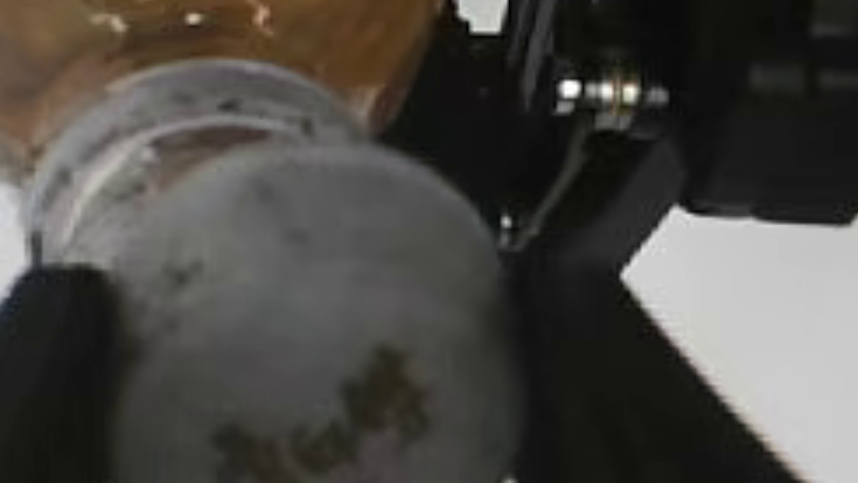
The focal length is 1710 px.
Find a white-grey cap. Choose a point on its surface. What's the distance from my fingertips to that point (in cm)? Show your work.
Where the fingertips would meet: pixel (321, 411), depth ≈ 12.1 cm
White-grey cap: pixel (316, 365), depth ≈ 11.0 cm
Forward = object depth - fingertip depth = 11.0 - 12.1 = -1.1 cm
Right of the fingertips ≈ 0.0 cm
Down from the fingertips ≈ -0.5 cm
Total distance = √(forward² + right² + down²) = √((-1.1)² + 0.0² + (-0.5)²) = 1.2 cm
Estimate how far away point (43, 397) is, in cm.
9.8
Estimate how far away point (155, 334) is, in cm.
11.0
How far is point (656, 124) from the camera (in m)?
0.183
